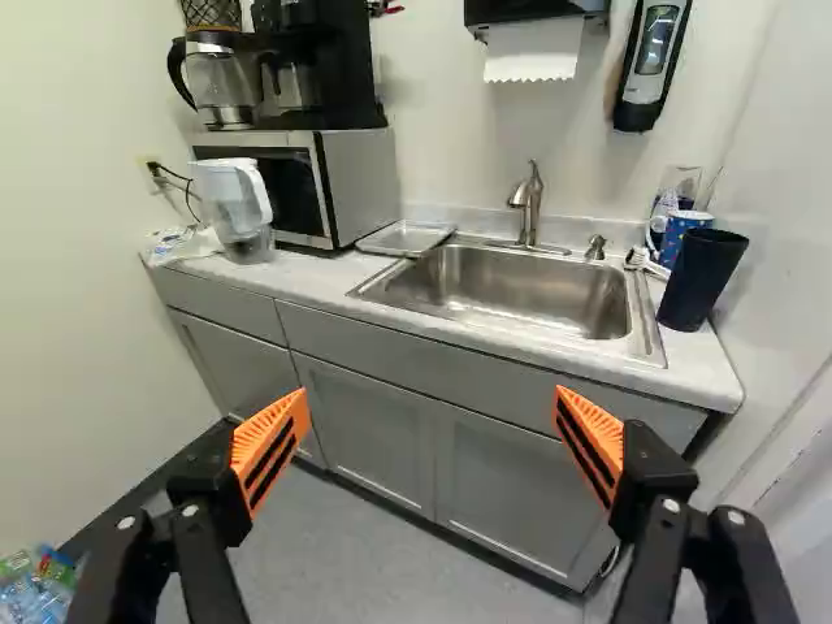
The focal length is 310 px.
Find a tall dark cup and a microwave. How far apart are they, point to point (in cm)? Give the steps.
Tall dark cup: pixel (702, 276), depth ~ 49.1 cm
Microwave: pixel (312, 181), depth ~ 76.1 cm
Gap across the image ~ 77.9 cm
Depth gap = 76.1 - 49.1 = 27.0 cm
Distance = sqrt(gap across the image**2 + depth gap**2) = sqrt(77.9**2 + 27.0**2) = 82.4 cm
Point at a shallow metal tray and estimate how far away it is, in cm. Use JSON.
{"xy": [407, 238], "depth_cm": 95.4}
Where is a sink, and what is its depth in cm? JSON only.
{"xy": [525, 293], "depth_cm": 92.2}
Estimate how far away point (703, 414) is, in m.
0.457
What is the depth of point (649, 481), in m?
0.108
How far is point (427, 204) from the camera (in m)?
1.067
